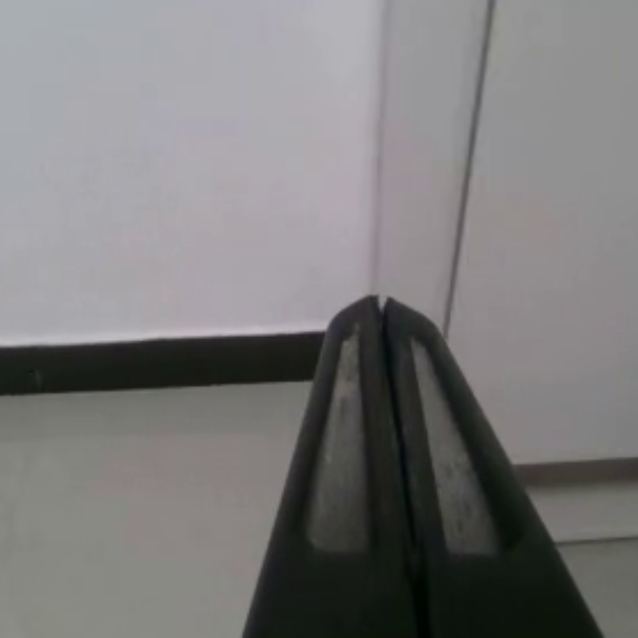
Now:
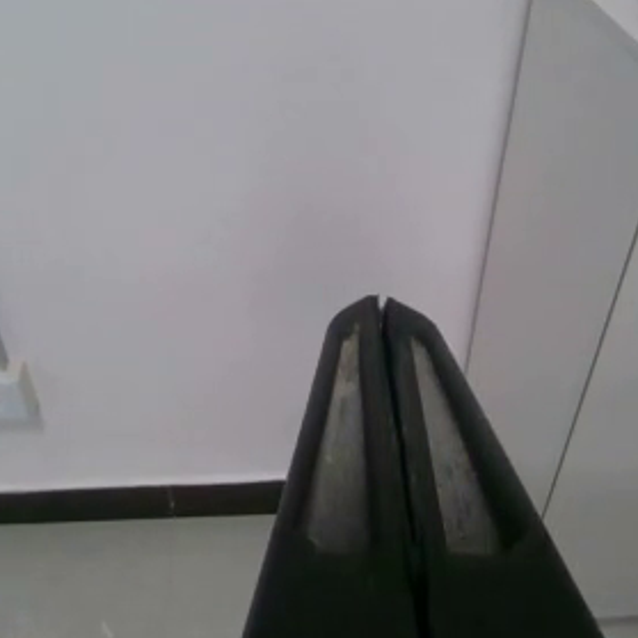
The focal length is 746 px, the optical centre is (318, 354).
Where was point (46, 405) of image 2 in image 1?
out of view
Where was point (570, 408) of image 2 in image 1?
[464, 62]
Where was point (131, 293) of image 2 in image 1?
out of view
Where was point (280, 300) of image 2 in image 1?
[129, 66]
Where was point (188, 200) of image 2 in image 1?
out of view
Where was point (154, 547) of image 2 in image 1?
[11, 427]
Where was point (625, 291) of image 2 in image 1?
out of view
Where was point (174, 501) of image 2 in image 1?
[36, 370]
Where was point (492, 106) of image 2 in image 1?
out of view
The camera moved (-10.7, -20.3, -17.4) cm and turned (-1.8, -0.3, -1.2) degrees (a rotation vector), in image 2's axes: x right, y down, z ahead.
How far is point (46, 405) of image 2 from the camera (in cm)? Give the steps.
Same point in image 1: out of view, so can't triangulate
Depth by eye ~ 84.6 cm
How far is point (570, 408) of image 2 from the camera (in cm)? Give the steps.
Same point in image 1: (464, 62)
Lens distortion: small
With the camera's turn undone = (464, 62) rotated by (1.8, 0.3, 1.2) degrees = (476, 38)
Parallax in y = 38 - 408 = -370 px
Pixels from centre = 38 - 354 = -316 px
Depth = (focal length * move down - pixels from centre * move ahead) / parallax = (746 * (-20.3) - (-316) * (-17.4)) / (-370) = (-15143.8 - 5498.4) / (-370) = -20642.2 / (-370) = 55.8 cm
